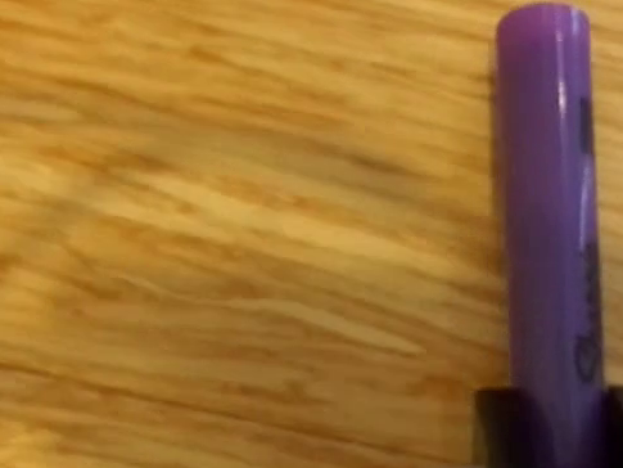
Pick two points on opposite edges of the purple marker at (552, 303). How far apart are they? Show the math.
Actual size ≈ 1.7 cm
Edges: (508, 305), (599, 301)
Apparent size = √((599 − 508)² + (305 − 301)²) = 91 px
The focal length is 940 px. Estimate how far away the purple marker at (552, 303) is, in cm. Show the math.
Depth = focal length × actual size ÷ apparent size = 940 × 1.7 ÷ 91 = 17.6 cm
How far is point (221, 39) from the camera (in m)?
0.195
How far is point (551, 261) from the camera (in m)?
0.172
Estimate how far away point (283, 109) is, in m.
0.194
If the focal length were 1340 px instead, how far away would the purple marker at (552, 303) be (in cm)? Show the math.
Depth = focal length × actual size ÷ apparent size = 1340 × 1.7 ÷ 91 = 25.0 cm
